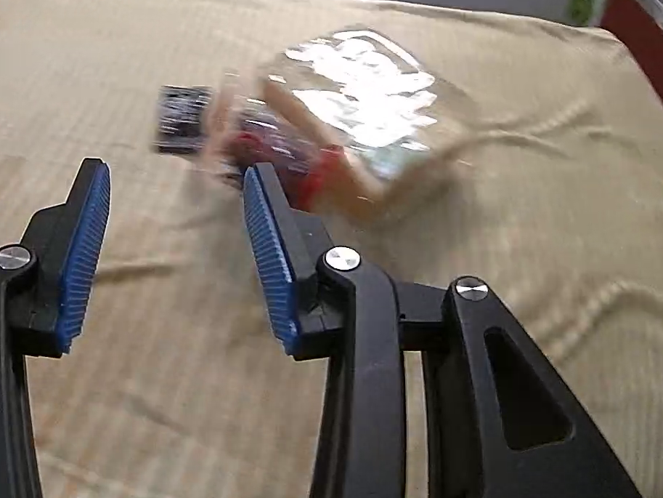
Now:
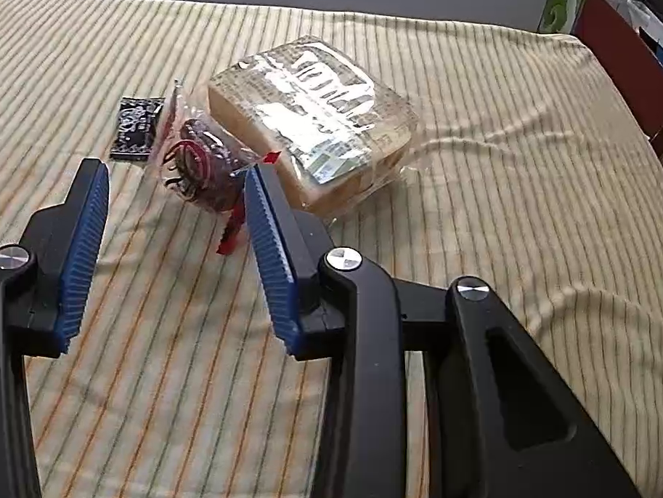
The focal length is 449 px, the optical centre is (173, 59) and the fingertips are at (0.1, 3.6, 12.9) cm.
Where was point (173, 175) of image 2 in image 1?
[226, 169]
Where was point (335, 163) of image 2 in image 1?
[394, 157]
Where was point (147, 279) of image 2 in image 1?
[199, 280]
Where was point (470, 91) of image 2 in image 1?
[516, 84]
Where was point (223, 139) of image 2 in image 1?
[281, 131]
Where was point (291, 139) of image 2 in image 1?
[349, 131]
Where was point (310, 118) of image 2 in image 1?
[367, 109]
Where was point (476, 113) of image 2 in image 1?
[522, 107]
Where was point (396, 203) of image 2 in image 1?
[449, 199]
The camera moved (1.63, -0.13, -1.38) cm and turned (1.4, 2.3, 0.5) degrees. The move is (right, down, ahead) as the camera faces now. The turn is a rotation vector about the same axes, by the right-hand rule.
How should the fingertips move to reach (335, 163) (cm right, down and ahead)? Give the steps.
Match in image 1: (394, 157)
Lens distortion: too large to triangulate
Depth ~ 19.1 cm
Right of the camera ~ 7.4 cm
Down from the camera ~ 4.7 cm
From the fingertips = (right, down, depth) - fingertips = (7.4, 4.7, 19.1) - (0.1, 3.6, 12.9) = (7.3, 1.1, 6.2) cm
Between the fingers? no
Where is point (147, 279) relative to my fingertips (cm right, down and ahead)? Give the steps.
Match in image 1: (199, 280)
Lens distortion: too large to triangulate
Depth ~ 18.1 cm
Right of the camera ~ -1.2 cm
Down from the camera ~ 9.7 cm
From the fingertips = (right, down, depth) - fingertips = (-1.2, 9.7, 18.1) - (0.1, 3.6, 12.9) = (-1.3, 6.1, 5.2) cm
Between the fingers? no
